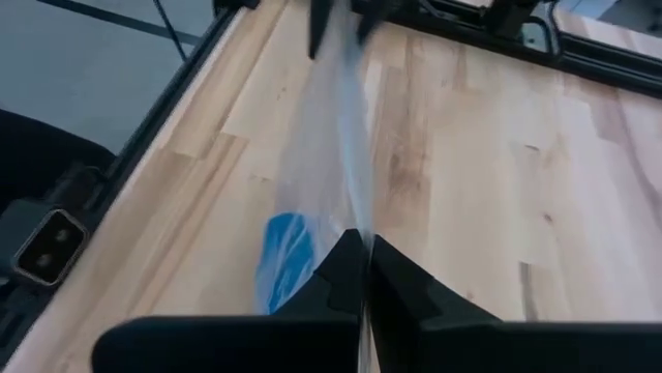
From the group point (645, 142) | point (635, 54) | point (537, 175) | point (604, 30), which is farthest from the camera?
point (604, 30)

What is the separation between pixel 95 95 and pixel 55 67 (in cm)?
23.1

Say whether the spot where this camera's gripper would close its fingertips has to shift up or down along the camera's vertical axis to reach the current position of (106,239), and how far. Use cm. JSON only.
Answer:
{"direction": "down", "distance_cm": 2.2}

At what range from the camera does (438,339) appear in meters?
0.052

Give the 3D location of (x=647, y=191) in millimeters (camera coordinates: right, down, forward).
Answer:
(367, 4, 388)

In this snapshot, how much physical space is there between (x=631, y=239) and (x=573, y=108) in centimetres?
18.9

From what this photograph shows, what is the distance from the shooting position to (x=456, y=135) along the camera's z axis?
0.383 meters

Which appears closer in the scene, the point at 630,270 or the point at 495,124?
the point at 630,270

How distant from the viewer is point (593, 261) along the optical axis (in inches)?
12.81

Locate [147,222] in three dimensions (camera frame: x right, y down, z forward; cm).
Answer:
(-15.2, 2.8, 27.3)

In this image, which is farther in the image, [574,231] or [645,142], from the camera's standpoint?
[645,142]

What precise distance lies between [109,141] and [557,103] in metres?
1.336

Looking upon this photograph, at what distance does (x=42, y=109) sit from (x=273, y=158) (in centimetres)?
137.5

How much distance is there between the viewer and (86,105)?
4.132 ft

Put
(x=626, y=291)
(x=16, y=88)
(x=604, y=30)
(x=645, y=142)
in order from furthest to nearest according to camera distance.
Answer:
(x=16, y=88)
(x=604, y=30)
(x=645, y=142)
(x=626, y=291)

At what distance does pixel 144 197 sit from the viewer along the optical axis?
0.929ft

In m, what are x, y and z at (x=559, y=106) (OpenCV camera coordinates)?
(0.302, -0.109, 0.442)

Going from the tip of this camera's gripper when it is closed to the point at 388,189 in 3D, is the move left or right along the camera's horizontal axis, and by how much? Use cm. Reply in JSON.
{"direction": "right", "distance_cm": 4.4}

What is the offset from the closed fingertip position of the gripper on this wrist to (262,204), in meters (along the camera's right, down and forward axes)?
(-0.073, -0.004, 0.189)

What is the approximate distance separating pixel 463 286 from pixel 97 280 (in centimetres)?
29.2

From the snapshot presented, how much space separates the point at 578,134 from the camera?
0.420 m

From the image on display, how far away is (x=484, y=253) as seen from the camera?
0.310m

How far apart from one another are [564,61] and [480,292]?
0.387 m

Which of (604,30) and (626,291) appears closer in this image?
(626,291)

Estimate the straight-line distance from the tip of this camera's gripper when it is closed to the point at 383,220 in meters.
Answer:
0.206

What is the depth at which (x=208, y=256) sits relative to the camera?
0.267 metres

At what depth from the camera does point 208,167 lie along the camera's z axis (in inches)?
12.16
